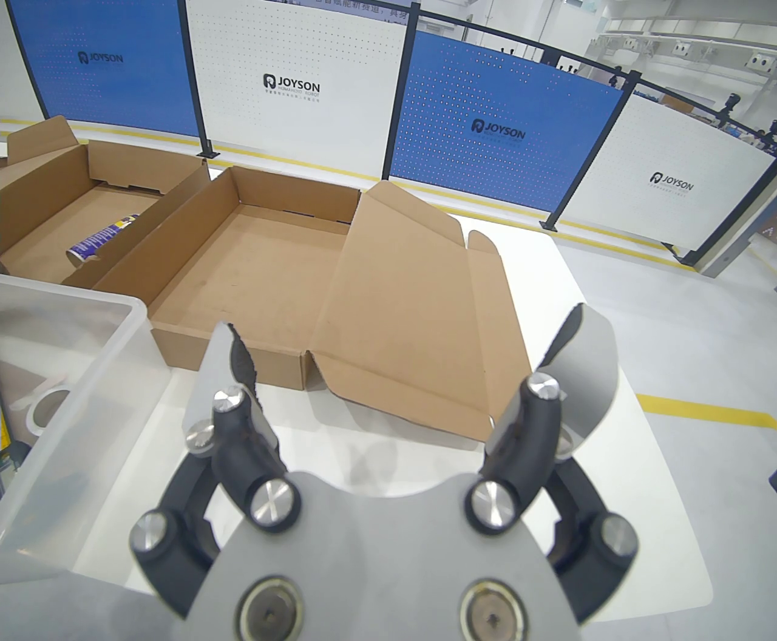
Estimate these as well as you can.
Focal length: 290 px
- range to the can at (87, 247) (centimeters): 31
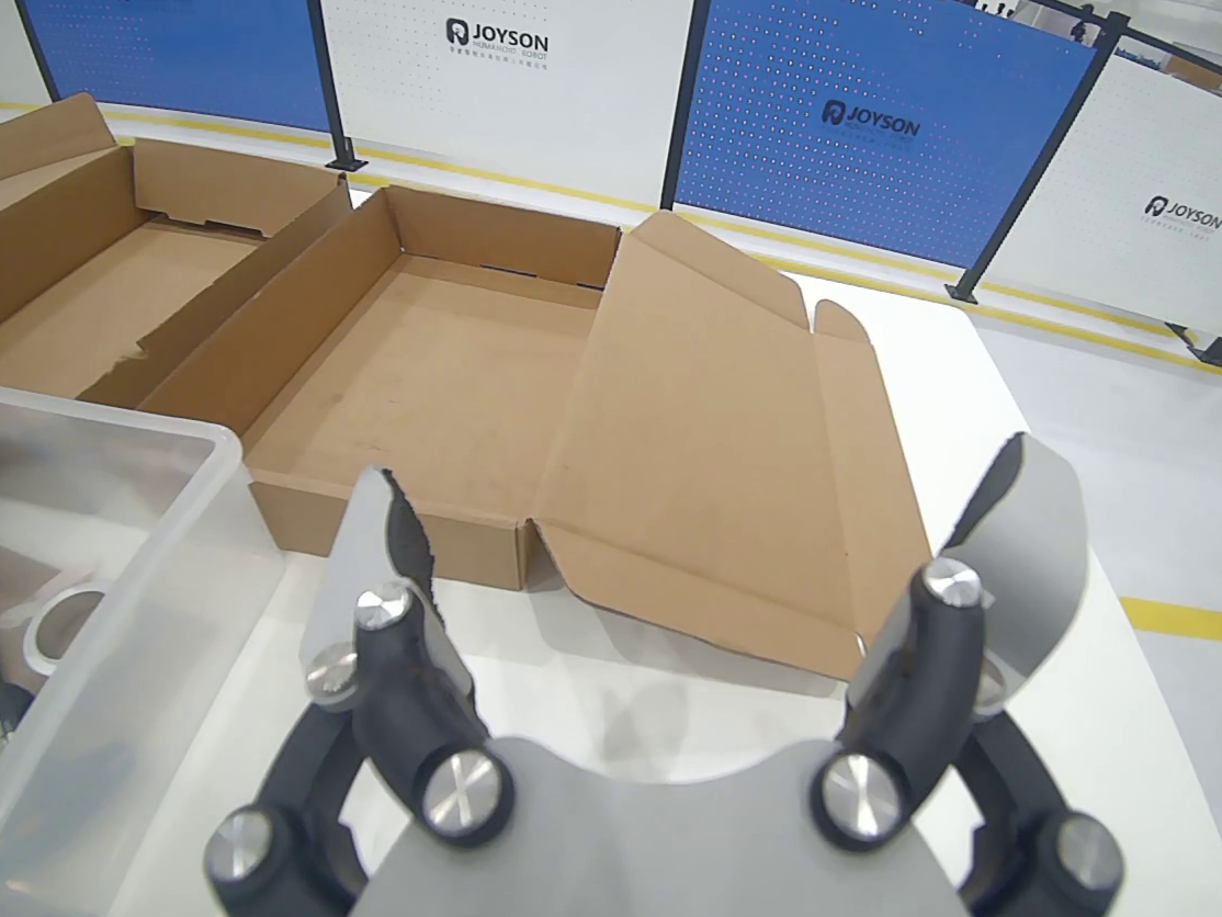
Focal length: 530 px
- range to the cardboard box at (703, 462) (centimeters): 33
